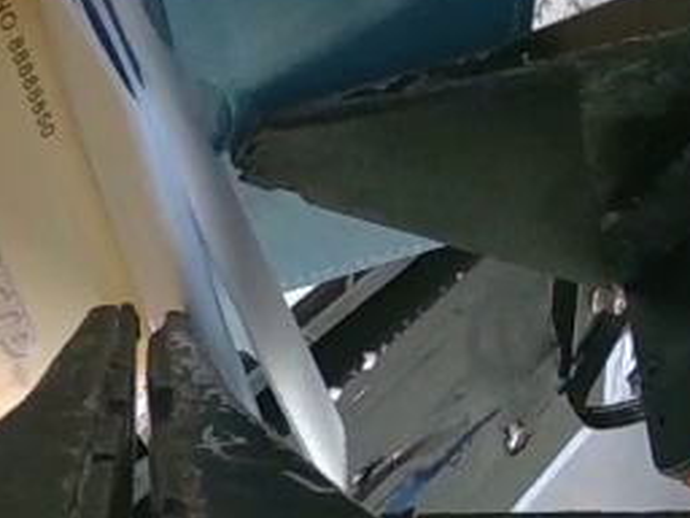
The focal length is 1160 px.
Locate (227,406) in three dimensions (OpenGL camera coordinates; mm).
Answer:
(-11, -14, -108)

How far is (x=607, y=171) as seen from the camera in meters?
0.192

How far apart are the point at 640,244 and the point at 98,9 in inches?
4.00

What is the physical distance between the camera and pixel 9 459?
9.1cm

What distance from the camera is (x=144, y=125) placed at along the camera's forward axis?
156mm

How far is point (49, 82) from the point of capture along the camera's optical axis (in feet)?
0.557

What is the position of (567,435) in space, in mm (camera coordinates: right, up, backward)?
(75, -61, -426)

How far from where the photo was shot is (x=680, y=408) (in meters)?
0.199

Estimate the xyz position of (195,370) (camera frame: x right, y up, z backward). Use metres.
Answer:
(-0.015, -0.011, -0.117)

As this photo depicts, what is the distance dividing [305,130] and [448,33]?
0.028 m

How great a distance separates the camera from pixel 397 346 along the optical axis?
310 millimetres

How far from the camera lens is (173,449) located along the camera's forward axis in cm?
9.8

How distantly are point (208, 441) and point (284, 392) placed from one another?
0.064 meters

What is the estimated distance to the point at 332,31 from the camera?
0.182 meters

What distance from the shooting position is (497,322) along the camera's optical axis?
1.153 ft

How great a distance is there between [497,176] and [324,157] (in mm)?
28

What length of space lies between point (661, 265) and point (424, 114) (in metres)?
0.054
